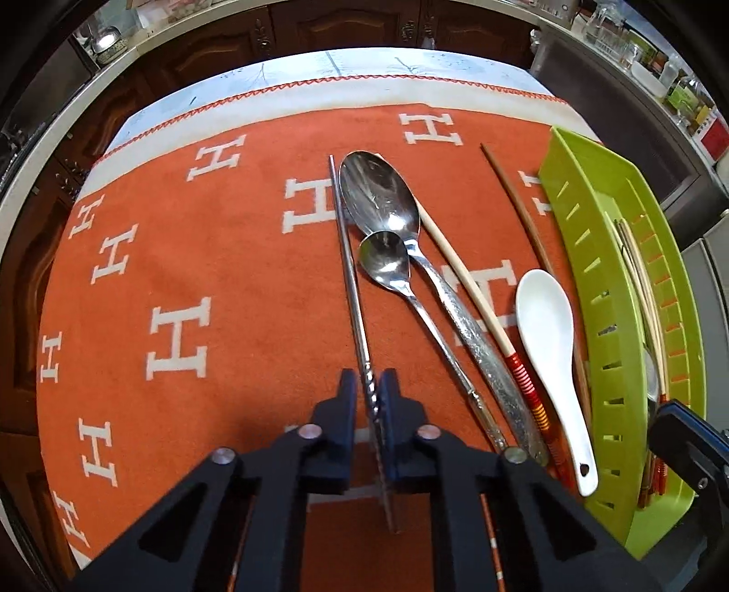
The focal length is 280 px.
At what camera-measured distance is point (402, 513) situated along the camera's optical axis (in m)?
0.105

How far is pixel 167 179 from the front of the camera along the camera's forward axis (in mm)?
172

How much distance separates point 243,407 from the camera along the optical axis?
121 mm

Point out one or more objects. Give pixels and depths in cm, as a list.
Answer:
- metal chopstick (347, 269): 14.2 cm
- pale chopstick (472, 288): 13.7 cm
- orange cloth (181, 273): 14.4 cm
- white ceramic spoon (547, 328): 12.5 cm
- green tray (588, 283): 12.9 cm
- small steel spoon (386, 258): 13.8 cm

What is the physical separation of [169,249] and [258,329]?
9.1 centimetres

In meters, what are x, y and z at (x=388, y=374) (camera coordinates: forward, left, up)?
(0.114, -0.010, -0.028)

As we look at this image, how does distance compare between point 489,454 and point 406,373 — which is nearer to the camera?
point 489,454

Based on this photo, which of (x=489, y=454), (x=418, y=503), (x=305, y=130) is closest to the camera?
(x=489, y=454)

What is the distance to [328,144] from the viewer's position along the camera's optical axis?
177 millimetres

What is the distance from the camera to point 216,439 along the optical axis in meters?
0.115

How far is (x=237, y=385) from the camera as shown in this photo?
12.4cm

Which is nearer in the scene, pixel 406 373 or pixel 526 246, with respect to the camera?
pixel 406 373

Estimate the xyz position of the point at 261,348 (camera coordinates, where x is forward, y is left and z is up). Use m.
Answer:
(0.131, 0.050, -0.020)

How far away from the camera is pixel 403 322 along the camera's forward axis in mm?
135

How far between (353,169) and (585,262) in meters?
0.150

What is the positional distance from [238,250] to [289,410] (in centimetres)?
9.3

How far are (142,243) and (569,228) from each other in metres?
0.298

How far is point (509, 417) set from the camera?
11.8 cm
